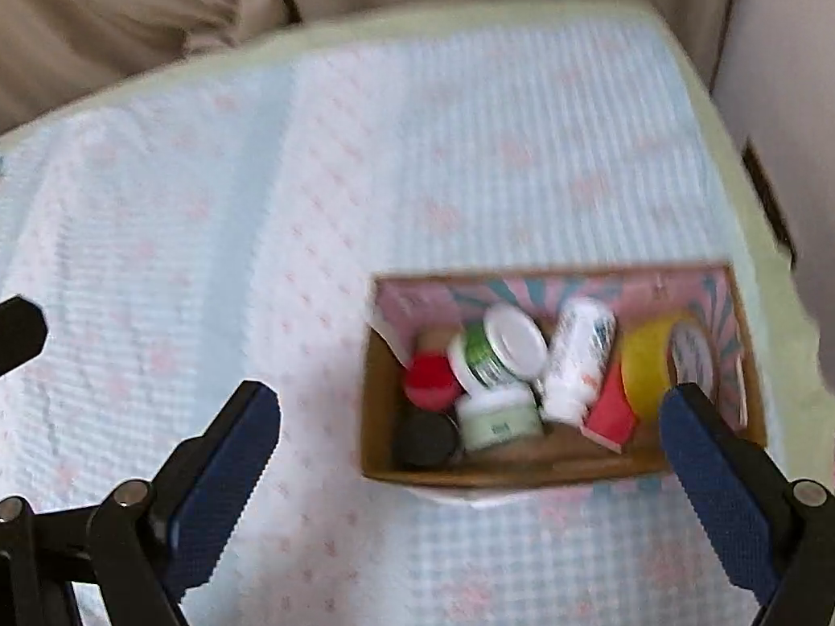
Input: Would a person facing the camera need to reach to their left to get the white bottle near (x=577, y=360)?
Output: yes
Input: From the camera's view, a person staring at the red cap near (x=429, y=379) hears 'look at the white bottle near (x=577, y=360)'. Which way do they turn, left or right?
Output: right
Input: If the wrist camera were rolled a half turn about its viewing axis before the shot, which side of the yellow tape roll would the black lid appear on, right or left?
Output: right
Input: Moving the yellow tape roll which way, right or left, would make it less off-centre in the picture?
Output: left
